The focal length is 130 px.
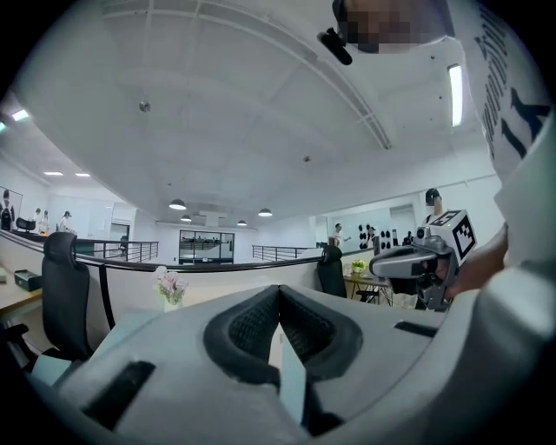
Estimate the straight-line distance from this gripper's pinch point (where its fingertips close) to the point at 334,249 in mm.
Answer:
1287

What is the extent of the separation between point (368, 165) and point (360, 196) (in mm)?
890

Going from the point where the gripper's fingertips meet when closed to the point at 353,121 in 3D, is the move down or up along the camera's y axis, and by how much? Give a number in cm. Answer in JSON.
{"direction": "up", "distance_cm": 217.2}

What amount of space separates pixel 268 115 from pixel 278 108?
0.254 meters

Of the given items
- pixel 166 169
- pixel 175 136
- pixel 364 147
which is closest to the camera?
pixel 175 136

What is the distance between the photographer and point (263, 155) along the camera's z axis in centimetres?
345.1

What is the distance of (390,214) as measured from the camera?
4.044 metres

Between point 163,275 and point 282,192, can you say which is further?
point 282,192

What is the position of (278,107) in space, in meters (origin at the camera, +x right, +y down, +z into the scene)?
(0.024, -2.161, 2.028)

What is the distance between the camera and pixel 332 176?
3.810 metres

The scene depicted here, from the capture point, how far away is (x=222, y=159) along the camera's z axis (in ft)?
11.463

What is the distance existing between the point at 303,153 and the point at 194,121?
9.276 feet

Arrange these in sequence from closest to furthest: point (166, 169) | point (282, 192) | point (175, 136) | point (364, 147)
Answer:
point (175, 136) < point (364, 147) < point (166, 169) < point (282, 192)

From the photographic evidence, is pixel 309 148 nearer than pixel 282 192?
Yes

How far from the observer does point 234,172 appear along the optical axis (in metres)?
4.178

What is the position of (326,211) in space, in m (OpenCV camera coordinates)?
(1.560, -0.287, 4.000)

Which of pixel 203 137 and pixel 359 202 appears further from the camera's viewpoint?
pixel 359 202

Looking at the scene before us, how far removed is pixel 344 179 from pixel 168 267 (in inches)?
164.26

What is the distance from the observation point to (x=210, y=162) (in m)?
3.553

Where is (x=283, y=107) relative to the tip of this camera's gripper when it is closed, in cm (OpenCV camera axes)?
(11.6, -221.8, 191.9)

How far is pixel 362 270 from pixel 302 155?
322.1cm

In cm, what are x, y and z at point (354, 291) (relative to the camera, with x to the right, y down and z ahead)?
(96.7, 89.5, 138.8)

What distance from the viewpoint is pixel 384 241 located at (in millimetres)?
3962

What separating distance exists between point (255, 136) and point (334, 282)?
3.261 m

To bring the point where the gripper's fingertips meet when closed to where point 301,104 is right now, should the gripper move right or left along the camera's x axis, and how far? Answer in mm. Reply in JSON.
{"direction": "right", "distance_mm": 440}

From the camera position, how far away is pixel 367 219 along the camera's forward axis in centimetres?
452.5

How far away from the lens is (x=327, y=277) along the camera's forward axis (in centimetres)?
111.4
